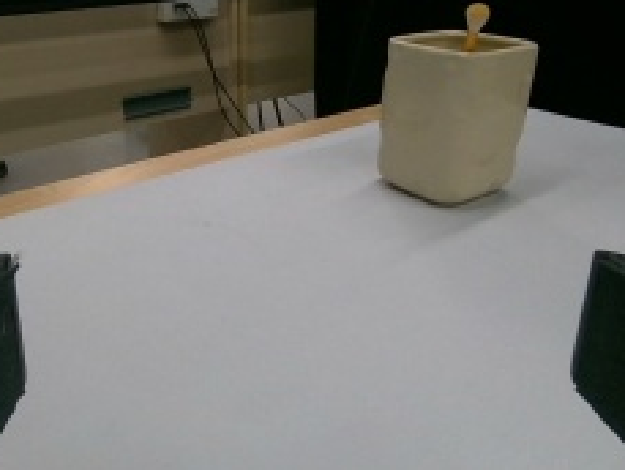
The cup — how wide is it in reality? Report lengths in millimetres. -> 96
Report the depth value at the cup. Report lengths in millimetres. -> 384
